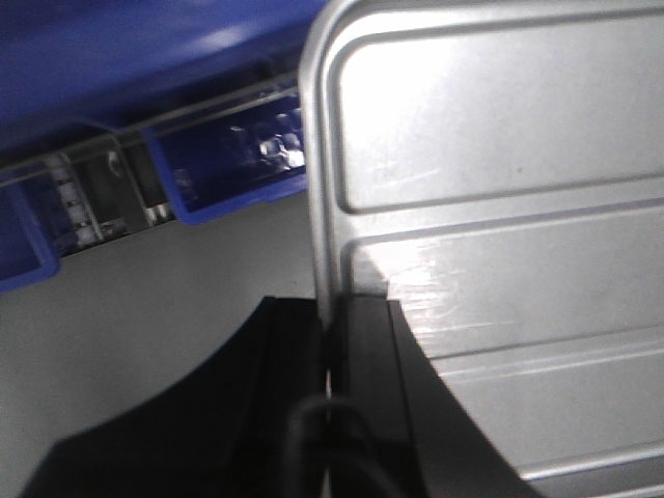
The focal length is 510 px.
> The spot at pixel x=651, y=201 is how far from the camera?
0.134 m.
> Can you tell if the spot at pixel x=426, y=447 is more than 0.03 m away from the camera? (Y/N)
Y.
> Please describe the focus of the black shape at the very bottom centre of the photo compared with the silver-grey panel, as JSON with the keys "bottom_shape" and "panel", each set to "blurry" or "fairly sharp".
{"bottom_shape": "blurry", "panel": "fairly sharp"}
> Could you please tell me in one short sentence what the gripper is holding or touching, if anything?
The black gripper fingers appear to be closed around the edge of a silver-grey panel with a rounded rim.
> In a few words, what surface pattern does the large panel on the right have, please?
Raised ridges between flat, recessed sections
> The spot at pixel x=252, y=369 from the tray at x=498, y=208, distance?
0.074 m.
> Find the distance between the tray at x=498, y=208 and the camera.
0.124 m.
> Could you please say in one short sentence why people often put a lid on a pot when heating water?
A lid keeps heat and steam in, so the water boils sooner.
